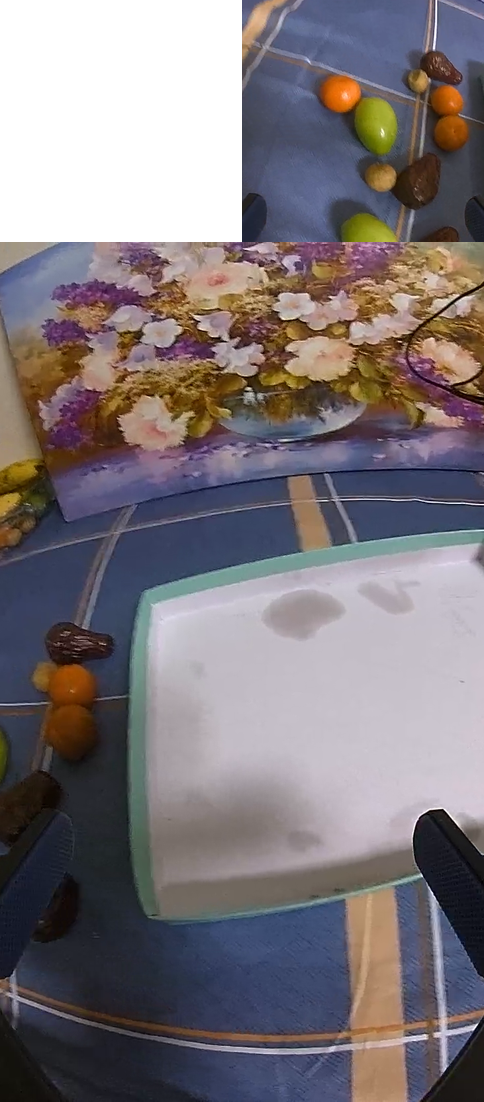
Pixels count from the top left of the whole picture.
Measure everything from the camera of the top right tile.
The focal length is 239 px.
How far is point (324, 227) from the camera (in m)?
0.181
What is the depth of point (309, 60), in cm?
25.3
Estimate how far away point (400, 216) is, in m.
0.195
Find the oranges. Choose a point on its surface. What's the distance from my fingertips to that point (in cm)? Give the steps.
Where the fingertips would meet: at (362, 186), depth: about 13.1 cm
Oranges: at (340, 93), depth: about 21.2 cm
Ahead = object depth - fingertip depth = 21.2 - 13.1 = 8.1 cm
Right of the fingertips: about -2.0 cm
Down from the fingertips: about -6.3 cm
Distance = sqrt(ahead^2 + right^2 + down^2) = sqrt(8.1^2 + (-2.0)^2 + (-6.3)^2) = 10.5 cm
